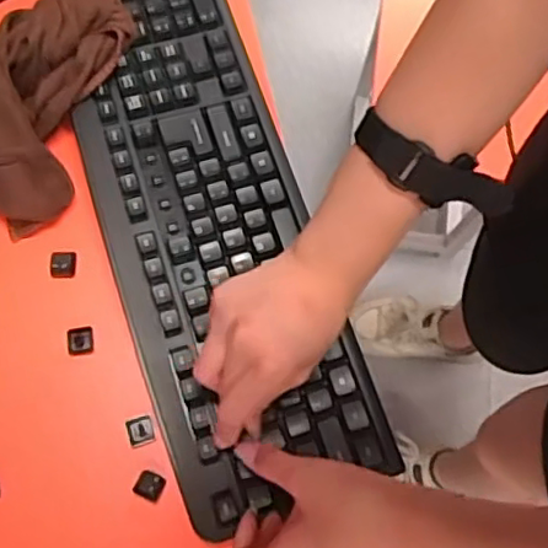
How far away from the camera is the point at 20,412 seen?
1.629ft

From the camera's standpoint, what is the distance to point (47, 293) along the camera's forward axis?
0.515m

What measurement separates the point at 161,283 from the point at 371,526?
21.1 cm

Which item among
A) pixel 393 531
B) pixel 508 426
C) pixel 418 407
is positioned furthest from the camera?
pixel 418 407

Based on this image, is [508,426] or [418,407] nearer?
[508,426]

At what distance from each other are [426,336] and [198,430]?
82.1cm

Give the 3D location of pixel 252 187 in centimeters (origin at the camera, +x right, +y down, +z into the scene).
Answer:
(-1.6, -6.4, 52.4)

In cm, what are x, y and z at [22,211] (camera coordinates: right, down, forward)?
(-17.8, -4.4, 50.8)

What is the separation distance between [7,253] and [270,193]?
197mm

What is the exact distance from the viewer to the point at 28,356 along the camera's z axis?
1.645ft

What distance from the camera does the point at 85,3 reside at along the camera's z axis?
1.731ft

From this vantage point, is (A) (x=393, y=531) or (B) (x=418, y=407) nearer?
(A) (x=393, y=531)

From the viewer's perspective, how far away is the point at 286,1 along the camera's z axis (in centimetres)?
157.5

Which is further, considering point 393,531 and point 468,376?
point 468,376

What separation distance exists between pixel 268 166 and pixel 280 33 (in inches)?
44.31

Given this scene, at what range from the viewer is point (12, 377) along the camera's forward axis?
0.497 meters

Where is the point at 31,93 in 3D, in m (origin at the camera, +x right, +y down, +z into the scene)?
(-0.182, -0.135, 0.531)

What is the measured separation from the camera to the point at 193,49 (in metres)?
0.560

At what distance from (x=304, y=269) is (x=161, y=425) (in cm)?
14.9

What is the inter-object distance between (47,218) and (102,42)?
0.448 feet

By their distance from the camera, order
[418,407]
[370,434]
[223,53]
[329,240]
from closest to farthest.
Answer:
[329,240] → [370,434] → [223,53] → [418,407]

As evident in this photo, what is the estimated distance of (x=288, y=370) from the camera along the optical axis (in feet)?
1.354

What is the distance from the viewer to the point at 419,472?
115.8cm
